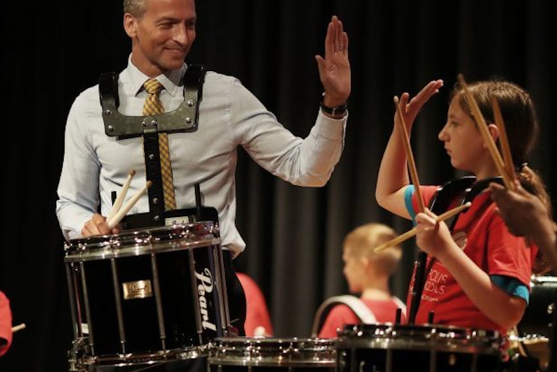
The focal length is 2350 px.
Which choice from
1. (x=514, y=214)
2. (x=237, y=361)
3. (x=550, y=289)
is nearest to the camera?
(x=514, y=214)

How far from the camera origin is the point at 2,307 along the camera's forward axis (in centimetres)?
878

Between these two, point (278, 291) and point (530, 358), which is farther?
point (278, 291)

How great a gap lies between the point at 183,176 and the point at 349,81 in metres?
0.58

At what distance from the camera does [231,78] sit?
7216mm

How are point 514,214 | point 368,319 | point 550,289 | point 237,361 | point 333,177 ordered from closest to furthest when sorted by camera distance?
point 514,214, point 237,361, point 550,289, point 368,319, point 333,177

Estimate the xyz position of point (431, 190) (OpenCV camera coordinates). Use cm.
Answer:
(46, 1, 707)

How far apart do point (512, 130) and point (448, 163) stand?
5.19m

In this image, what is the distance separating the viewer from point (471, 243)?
6.09 metres

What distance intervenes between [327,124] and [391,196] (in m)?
0.34

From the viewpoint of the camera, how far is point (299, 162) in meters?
7.00

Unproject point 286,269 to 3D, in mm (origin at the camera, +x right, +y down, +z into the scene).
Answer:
(39, 437, 12239)

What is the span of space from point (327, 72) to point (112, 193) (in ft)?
2.53

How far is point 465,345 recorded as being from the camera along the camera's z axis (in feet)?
17.1

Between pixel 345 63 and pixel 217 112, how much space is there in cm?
51

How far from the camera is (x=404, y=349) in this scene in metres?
5.21

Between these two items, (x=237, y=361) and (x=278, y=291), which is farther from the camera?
(x=278, y=291)

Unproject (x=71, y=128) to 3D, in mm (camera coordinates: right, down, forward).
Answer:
(-642, -177, 7277)

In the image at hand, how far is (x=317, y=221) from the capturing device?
1219 cm

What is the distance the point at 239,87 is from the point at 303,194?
198 inches

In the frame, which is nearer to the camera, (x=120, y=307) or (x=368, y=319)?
(x=120, y=307)

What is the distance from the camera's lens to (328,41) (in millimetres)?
6687

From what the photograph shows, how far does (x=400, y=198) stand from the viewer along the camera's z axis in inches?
273
